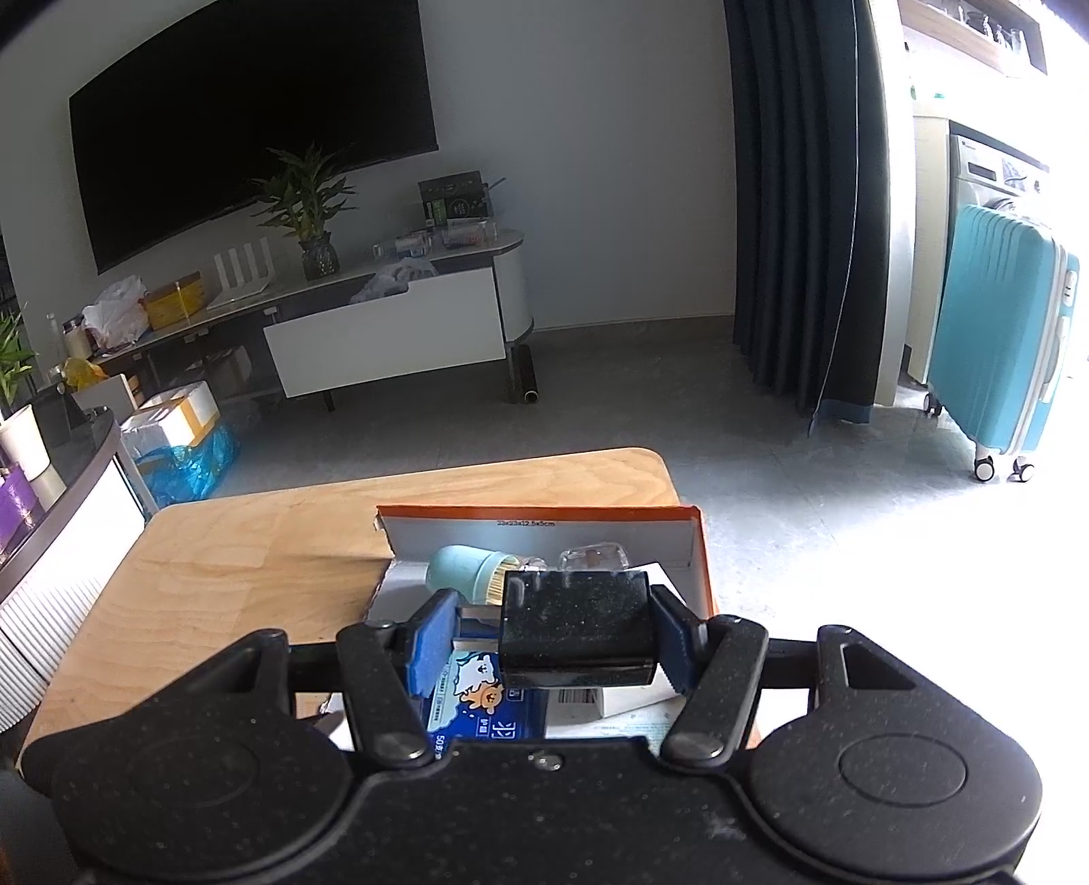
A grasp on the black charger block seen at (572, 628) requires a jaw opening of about 4 centimetres.
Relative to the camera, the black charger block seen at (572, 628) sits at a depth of 11 centimetres.
